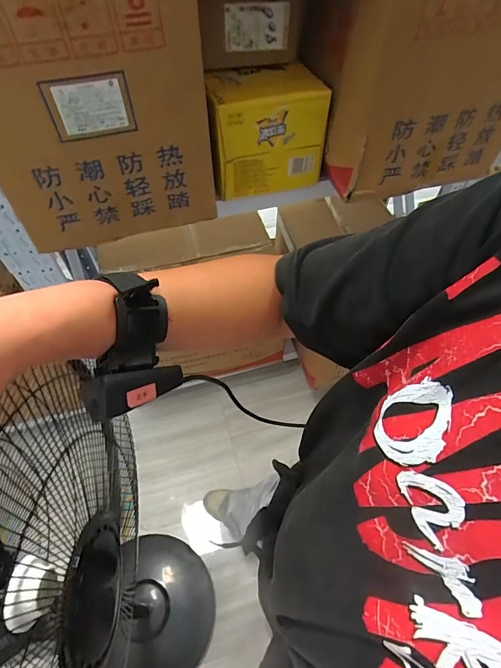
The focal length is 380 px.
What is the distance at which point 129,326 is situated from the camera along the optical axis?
24.9 cm

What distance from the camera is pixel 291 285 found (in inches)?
12.51

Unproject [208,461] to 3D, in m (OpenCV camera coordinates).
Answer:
(-0.159, 0.486, 1.446)

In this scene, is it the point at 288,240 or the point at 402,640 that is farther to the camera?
the point at 288,240

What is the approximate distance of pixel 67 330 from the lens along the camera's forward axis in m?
0.224

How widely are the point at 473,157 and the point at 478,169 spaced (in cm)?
5.4

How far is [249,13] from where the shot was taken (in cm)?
73.3

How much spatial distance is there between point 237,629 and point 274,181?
4.251 feet

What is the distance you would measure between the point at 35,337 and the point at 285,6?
0.803m

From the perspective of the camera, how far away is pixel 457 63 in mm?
783

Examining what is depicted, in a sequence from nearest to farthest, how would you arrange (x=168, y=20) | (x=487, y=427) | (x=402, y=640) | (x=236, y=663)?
(x=487, y=427)
(x=402, y=640)
(x=168, y=20)
(x=236, y=663)

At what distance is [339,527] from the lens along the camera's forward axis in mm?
299

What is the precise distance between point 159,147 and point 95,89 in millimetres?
135

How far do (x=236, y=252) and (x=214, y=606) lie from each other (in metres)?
1.148

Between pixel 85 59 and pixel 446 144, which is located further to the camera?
pixel 446 144

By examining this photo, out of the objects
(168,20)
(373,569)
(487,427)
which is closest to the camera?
(487,427)

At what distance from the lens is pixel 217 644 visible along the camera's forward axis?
1137 millimetres

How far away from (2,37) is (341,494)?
70.2 cm

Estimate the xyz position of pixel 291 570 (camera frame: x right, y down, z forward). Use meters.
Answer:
(0.038, 0.221, 0.353)

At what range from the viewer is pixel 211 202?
2.711ft

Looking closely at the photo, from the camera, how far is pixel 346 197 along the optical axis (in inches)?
34.15

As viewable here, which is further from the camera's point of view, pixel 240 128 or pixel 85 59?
pixel 240 128

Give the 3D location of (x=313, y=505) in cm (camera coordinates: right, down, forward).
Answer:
(5.8, 15.8, 34.9)
